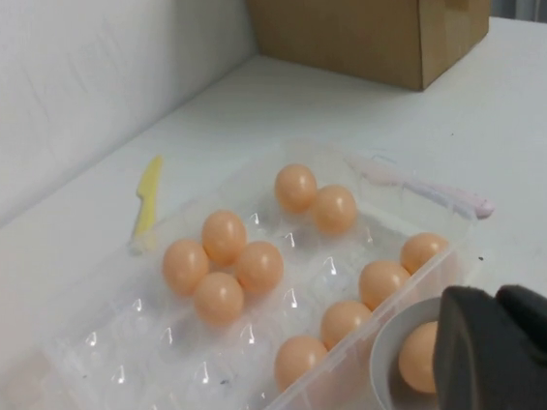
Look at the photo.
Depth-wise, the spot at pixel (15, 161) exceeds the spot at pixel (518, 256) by 239 mm.
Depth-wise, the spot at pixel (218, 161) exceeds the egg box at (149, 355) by 212 mm.
